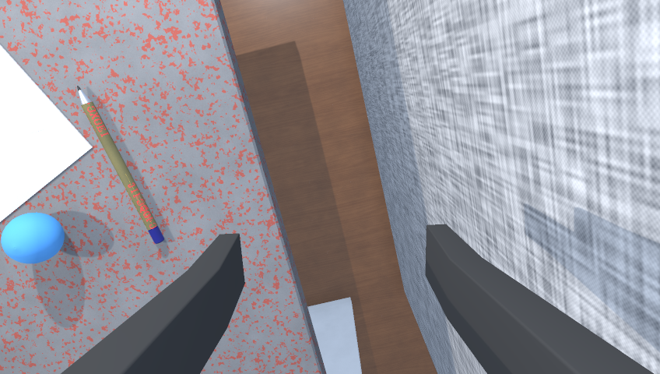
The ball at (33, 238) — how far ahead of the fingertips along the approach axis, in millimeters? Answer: around 184 mm
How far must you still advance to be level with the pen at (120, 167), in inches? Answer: around 8.5 in
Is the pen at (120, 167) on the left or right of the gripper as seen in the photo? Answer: left
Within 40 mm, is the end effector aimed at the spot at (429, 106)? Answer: no
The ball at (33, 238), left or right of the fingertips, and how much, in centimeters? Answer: left: 23.7 cm
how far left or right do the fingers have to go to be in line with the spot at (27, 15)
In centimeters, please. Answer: left: 23.6 cm
